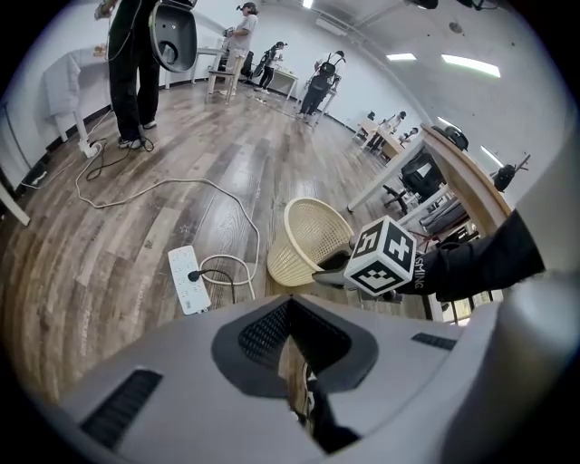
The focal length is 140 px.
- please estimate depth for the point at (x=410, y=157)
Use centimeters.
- 60.9 cm
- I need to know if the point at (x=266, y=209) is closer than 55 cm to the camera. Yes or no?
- no
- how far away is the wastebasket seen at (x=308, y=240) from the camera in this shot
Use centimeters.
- 50.7 cm
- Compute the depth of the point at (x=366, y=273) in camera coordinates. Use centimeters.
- 15.4 cm
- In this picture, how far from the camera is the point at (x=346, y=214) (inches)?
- 38.2 in
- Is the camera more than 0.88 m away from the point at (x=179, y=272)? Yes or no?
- no
